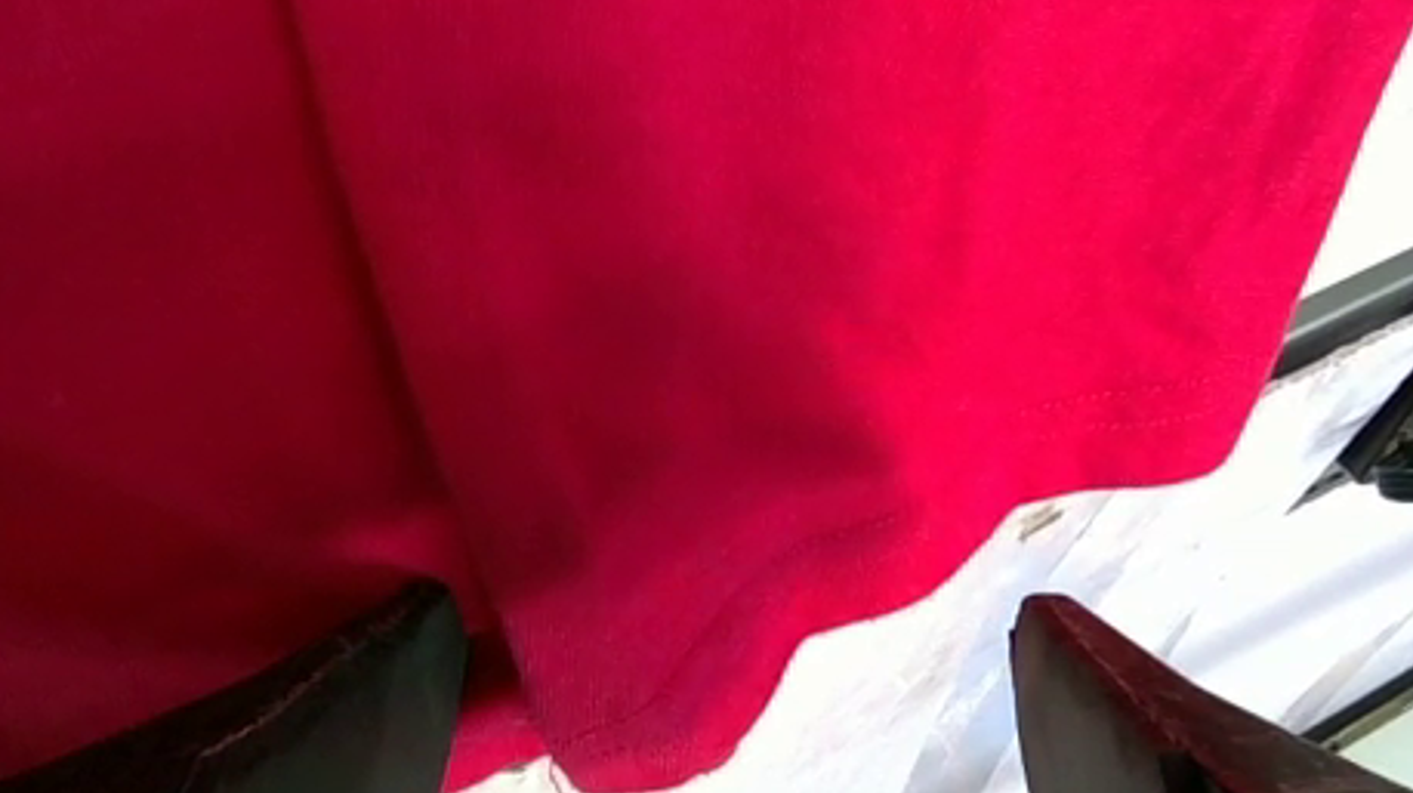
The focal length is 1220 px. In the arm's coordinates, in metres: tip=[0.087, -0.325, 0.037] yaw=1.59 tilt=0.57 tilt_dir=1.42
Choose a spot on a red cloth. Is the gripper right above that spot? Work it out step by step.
Red cloth: at (615, 180)
Spot straight below the gripper: (689, 555)
Error right in the picture ≈ 0.001 m
Error up in the picture ≈ 0.054 m
Picture right, in the arm's axes = (cos(yaw), sin(yaw)) = (cos(1.59), sin(1.59)) = (-0.019, 1.000)
Picture up, in the arm's axes = (-sin(yaw), cos(yaw)) = (-1.000, -0.019)
Move = error right × picture right + error up × picture up = 0.001 × (-0.019, 1.000) + 0.054 × (-1.000, -0.019) = (-0.054, 0.000) m
New position = tip + move = (0.087, -0.325) + (-0.054, 0.000) = (0.033, -0.325) m
Distance to move = √((-0.054)² + 0.000²) = 0.054 m
Lined up (within 0.02 m)? 0.054 ≥ 0.02, so no
